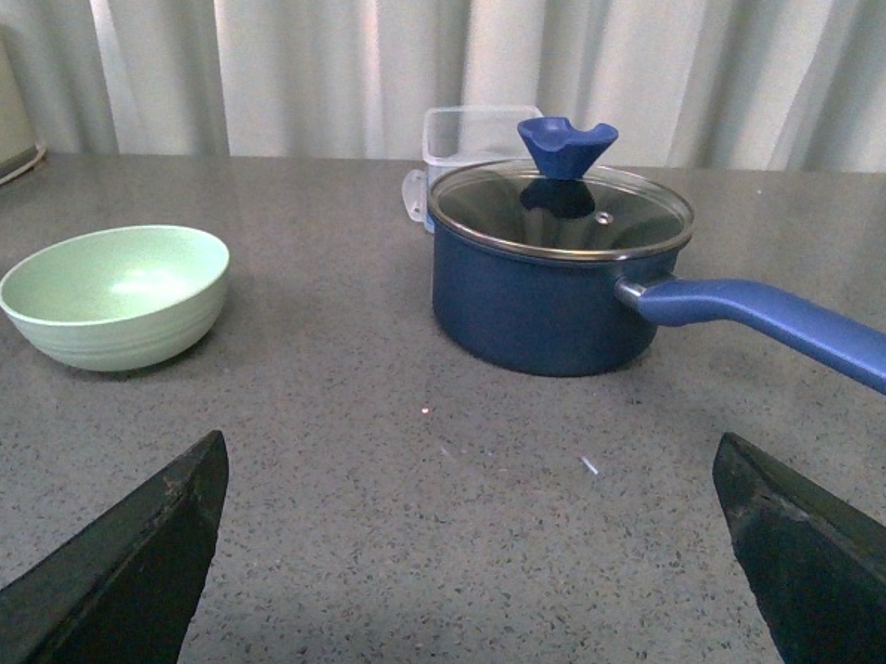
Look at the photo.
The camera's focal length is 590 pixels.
<question>Listing them left to right as the camera sees them, which should I name first, the dark navy saucepan at pixel 556,285 or the long handle at pixel 831,337?</question>
<answer>the dark navy saucepan</answer>
<question>If the gripper's lateral error is its position minus the dark navy saucepan at pixel 556,285's, with rightward positive in the camera view, is that error positive or negative?</question>
<answer>negative</answer>
<question>If the photo were rotated 360 degrees, which side would the green bowl at pixel 118,299 end up on, right or left?</question>
<answer>left</answer>
